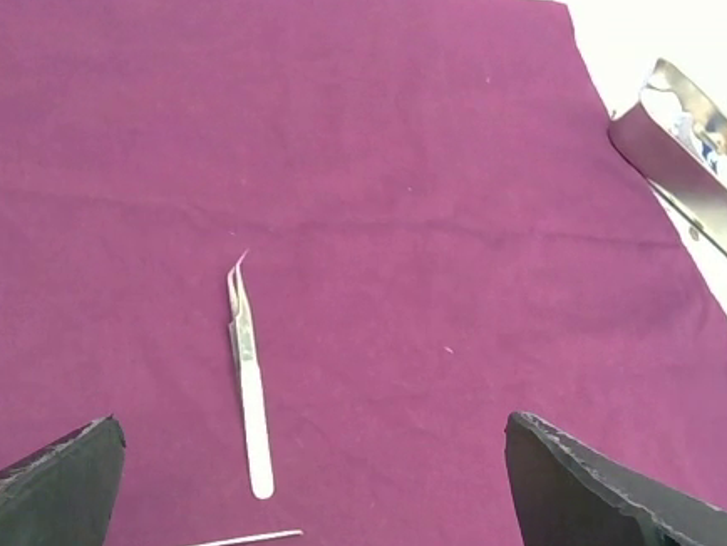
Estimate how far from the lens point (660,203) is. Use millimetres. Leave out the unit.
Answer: 587
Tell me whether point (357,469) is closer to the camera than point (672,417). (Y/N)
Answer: Y
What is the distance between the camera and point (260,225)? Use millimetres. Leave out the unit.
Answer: 348
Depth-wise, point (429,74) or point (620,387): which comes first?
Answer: point (620,387)
